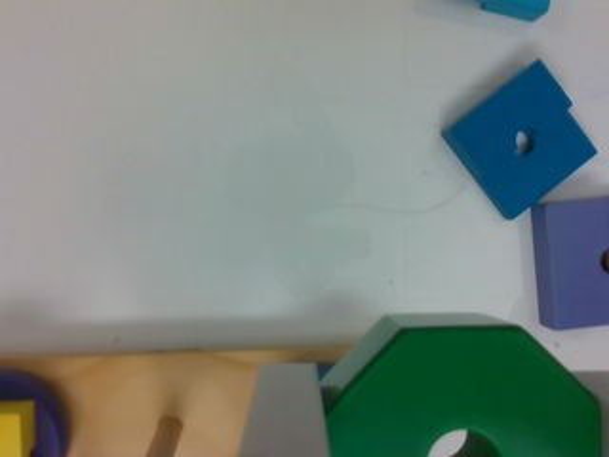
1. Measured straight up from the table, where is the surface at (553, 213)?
around 1.7 cm
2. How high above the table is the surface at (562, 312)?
around 1.7 cm
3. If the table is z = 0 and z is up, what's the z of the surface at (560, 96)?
around 1.5 cm
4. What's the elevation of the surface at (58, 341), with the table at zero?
around 0.0 cm
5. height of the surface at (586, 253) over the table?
around 1.7 cm
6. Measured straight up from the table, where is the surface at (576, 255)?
around 1.7 cm
